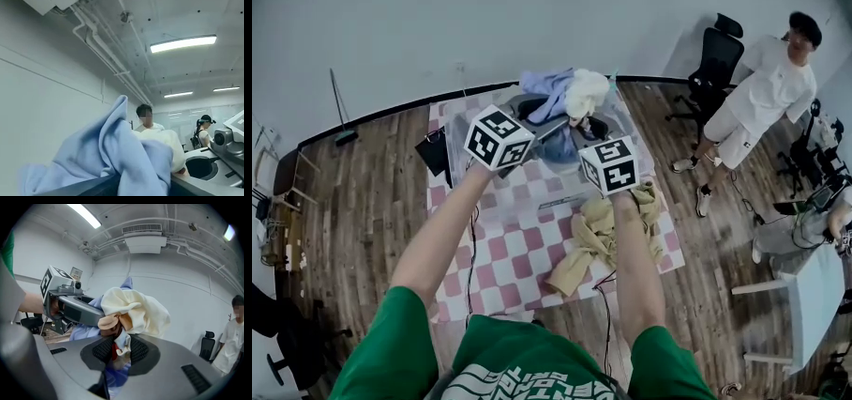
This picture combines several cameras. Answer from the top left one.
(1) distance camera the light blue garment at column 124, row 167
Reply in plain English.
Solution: Around 0.07 meters.
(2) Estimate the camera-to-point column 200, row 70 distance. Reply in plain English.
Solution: It's 4.04 meters away.
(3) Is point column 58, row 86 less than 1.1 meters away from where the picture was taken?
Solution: no
